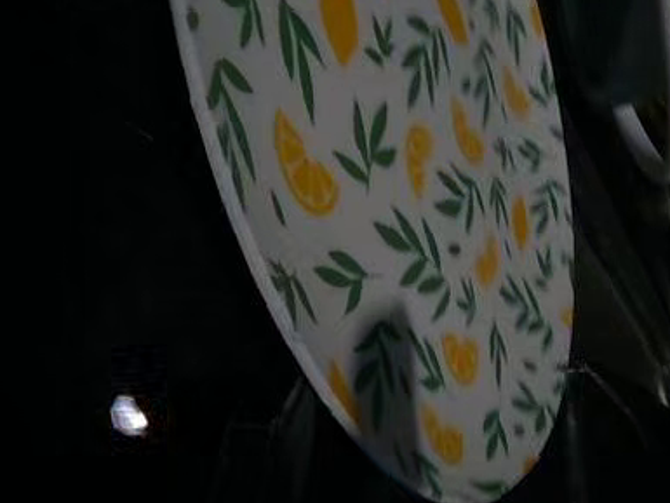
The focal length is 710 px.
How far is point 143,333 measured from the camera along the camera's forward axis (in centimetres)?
9.9

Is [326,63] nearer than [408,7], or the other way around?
[326,63]

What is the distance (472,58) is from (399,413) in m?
0.121

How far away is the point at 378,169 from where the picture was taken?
0.155 m

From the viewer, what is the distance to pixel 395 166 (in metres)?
0.163

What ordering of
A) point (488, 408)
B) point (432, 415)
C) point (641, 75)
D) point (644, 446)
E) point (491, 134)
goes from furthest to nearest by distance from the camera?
point (641, 75) → point (491, 134) → point (488, 408) → point (432, 415) → point (644, 446)

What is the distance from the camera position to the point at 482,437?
0.169 m

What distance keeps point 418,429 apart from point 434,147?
7.6cm

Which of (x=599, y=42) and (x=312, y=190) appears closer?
(x=312, y=190)

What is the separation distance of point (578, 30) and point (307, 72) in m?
0.217

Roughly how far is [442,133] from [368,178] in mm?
47

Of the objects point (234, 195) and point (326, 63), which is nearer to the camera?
point (234, 195)

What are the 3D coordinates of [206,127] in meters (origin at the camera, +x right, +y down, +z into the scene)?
(-0.016, -0.016, 0.092)

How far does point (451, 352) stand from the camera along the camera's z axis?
0.552 feet

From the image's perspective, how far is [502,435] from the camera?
180 mm

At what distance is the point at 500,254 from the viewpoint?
0.207 m

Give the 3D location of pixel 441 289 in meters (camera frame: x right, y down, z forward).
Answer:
(0.026, 0.009, 0.171)

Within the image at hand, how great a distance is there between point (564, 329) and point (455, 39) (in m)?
0.103

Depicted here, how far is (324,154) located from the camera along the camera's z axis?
5.28 inches

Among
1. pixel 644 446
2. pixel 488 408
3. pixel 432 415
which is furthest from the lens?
pixel 488 408

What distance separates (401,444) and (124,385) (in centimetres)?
6.1

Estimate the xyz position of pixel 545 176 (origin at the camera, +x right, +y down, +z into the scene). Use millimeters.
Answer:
(75, -27, 248)

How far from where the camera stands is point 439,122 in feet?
0.619
